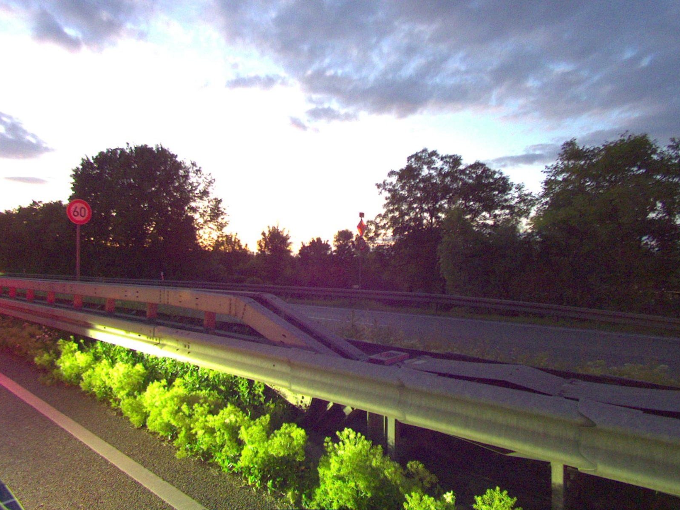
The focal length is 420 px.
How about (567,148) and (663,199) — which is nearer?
(663,199)

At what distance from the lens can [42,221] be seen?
1869 inches

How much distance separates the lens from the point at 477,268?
1896 cm

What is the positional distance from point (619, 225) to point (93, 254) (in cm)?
4301

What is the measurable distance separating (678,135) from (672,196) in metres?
2.13

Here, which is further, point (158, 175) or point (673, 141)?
point (158, 175)

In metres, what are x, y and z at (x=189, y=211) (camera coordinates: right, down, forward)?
(-13.30, -3.71, 36.63)

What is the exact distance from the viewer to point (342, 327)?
11521 mm

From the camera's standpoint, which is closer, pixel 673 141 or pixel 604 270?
pixel 673 141

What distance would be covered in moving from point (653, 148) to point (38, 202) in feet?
198

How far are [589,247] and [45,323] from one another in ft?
57.1

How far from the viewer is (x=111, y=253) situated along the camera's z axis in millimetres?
38201

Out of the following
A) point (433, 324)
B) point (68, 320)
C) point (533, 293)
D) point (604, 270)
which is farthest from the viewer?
point (533, 293)

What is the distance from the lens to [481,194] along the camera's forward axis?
32.5 meters

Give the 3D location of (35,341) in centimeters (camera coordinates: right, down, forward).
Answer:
(-477, 133, 634)

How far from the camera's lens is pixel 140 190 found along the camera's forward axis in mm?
31991

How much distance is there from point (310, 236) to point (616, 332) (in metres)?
68.2

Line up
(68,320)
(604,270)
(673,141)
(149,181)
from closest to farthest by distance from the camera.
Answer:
(68,320) < (673,141) < (604,270) < (149,181)

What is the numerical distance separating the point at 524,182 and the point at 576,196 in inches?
130

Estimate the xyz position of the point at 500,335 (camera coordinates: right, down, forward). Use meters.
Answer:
(3.96, 1.93, 10.81)

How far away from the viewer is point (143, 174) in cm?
3301

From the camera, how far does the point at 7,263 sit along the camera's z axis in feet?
195

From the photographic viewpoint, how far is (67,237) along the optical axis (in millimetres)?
41042
